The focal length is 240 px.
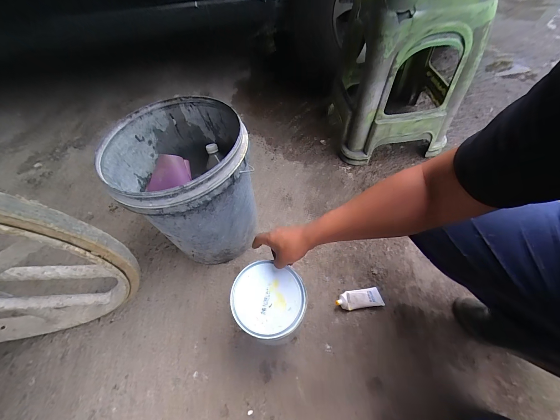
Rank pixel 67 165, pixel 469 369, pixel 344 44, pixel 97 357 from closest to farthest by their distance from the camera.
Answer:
pixel 469 369, pixel 97 357, pixel 344 44, pixel 67 165

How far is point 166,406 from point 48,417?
0.922ft

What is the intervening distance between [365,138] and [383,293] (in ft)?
1.751

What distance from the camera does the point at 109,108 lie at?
1.250 metres

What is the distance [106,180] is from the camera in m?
0.488

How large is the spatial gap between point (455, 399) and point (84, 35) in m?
1.900

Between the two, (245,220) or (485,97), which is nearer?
(245,220)

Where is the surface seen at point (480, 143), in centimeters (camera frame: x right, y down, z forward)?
(22.4, -7.4, 27.0)

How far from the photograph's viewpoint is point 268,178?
3.042 feet

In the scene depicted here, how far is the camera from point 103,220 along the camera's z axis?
87.7 cm

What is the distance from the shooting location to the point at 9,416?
576 millimetres

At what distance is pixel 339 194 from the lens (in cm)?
87.0

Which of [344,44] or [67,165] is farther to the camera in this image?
[67,165]

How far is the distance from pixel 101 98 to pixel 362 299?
1.540m

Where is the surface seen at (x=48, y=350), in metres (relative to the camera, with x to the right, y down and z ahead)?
(-0.621, 0.376, 0.647)

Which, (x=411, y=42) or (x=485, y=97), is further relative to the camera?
(x=485, y=97)

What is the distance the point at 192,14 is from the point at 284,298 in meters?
1.096

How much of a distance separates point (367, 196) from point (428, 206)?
0.274 feet

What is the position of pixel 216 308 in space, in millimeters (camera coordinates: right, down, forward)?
(-175, 272, 669)

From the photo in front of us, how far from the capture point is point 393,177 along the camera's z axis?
36.7cm

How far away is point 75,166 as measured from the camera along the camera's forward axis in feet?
3.296

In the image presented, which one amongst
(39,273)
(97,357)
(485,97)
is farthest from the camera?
(485,97)

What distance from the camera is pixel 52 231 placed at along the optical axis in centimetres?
34.3
